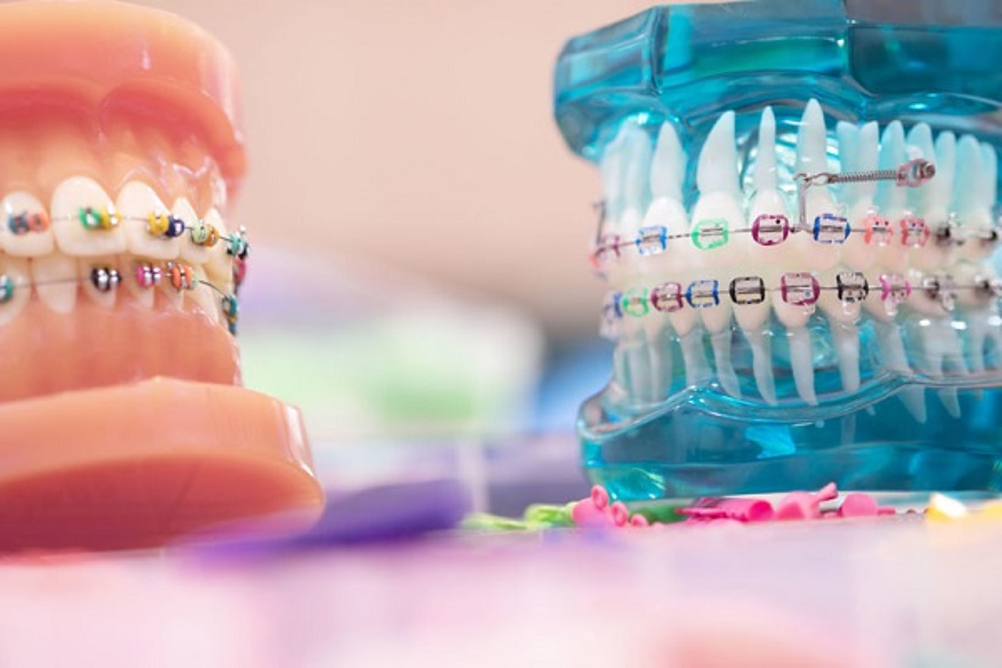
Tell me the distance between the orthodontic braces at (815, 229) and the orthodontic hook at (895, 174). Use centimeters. 1.4 centimeters
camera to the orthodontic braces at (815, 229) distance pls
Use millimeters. 284 millimeters
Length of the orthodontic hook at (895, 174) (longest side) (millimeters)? 19 millimeters
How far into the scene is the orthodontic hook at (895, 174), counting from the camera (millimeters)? 286 millimeters
